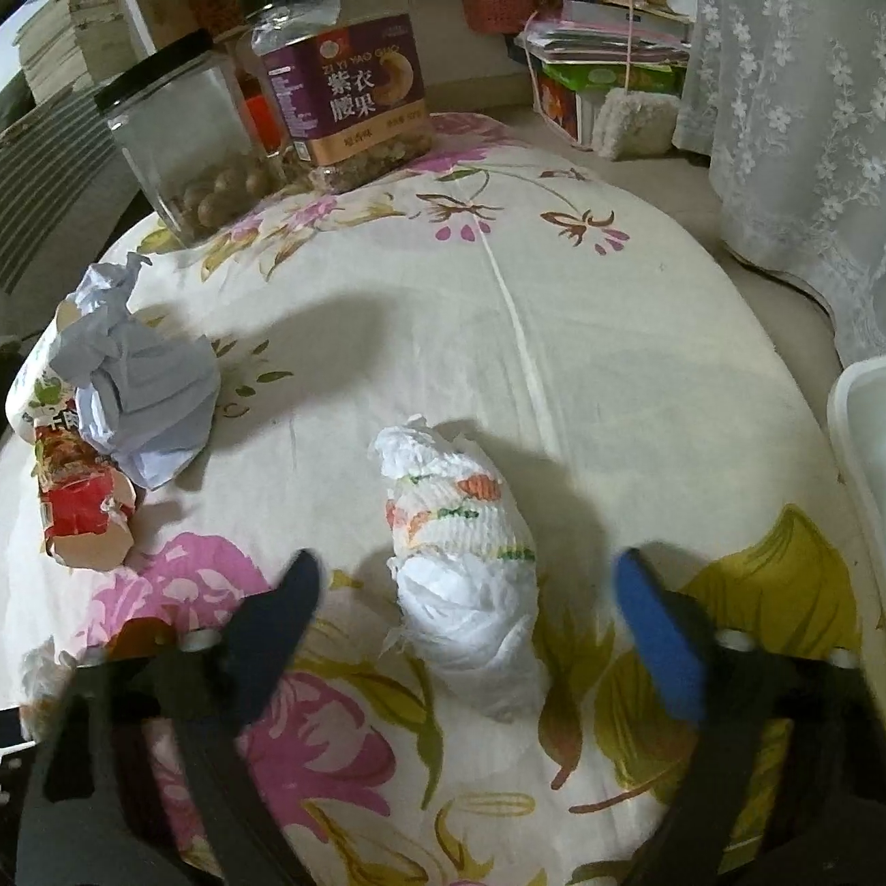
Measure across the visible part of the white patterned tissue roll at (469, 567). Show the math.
Real span: about 3.7 cm
Edges: (391, 577), (535, 559)
Apparent span = sqrt((535 - 391)^2 + (577 - 559)^2) = 145 px
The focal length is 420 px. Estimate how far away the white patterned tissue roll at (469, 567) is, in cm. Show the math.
Depth = focal length * real span / apparent span = 420 * 3.7 / 145 = 10.7 cm
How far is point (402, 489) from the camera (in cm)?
11.1
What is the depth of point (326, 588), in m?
0.125
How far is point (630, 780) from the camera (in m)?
0.086
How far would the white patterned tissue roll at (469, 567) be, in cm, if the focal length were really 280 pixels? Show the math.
Depth = focal length * real span / apparent span = 280 * 3.7 / 145 = 7.1 cm
